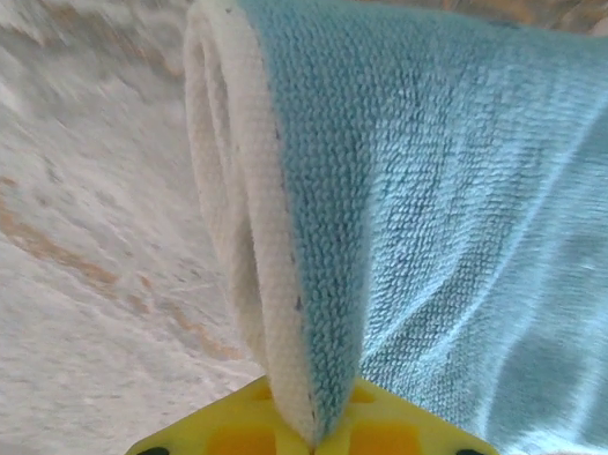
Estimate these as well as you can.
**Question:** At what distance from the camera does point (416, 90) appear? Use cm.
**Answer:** 8.7 centimetres

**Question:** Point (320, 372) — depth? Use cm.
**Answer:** 6.9 centimetres

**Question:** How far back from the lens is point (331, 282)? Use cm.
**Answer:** 7.1 centimetres

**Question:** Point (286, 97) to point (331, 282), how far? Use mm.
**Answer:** 29 millimetres

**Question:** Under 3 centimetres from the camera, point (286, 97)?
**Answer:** no

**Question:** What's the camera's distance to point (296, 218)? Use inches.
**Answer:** 2.7 inches

